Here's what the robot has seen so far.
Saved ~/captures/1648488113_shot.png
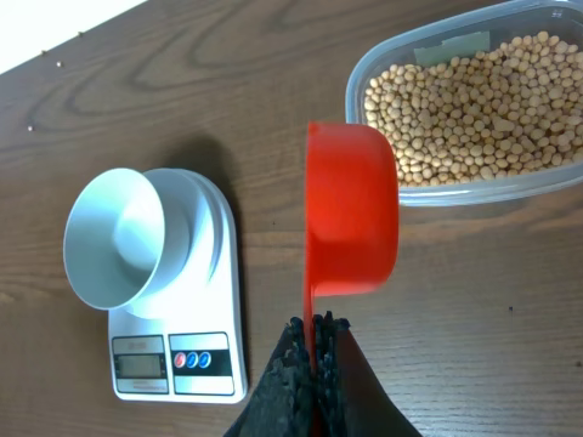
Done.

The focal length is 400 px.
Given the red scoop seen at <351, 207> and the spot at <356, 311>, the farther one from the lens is the spot at <356, 311>.
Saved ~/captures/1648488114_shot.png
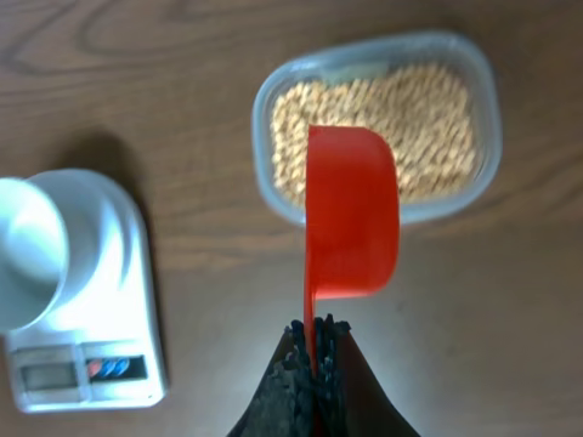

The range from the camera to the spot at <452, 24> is 12.4 in.
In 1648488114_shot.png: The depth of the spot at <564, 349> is 11.4 in.
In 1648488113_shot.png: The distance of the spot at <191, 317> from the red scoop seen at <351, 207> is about 11.9 in.
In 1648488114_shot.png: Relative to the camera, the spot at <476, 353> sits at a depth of 12.0 in.
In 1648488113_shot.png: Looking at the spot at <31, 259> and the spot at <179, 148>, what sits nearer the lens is the spot at <179, 148>.
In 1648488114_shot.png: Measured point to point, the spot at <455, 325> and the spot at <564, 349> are 3.1 in apart.
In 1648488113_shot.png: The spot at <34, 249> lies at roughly 20.3 in from the camera.
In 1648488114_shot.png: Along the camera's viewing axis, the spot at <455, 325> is 12.1 in out.
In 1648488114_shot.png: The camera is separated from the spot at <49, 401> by 15.0 in.
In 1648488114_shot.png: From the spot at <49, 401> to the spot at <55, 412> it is 1.0 in.
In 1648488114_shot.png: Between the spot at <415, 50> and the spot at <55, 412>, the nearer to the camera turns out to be the spot at <415, 50>.
